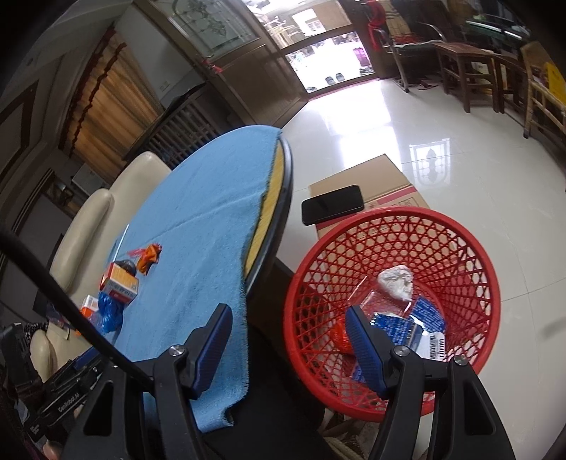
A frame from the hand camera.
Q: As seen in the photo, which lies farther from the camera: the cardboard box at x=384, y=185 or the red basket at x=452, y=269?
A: The cardboard box
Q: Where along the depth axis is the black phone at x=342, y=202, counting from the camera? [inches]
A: Around 18.1 in
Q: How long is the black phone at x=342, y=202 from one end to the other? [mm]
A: Around 143 mm
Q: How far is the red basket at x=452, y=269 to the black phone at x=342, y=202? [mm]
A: Around 288 mm
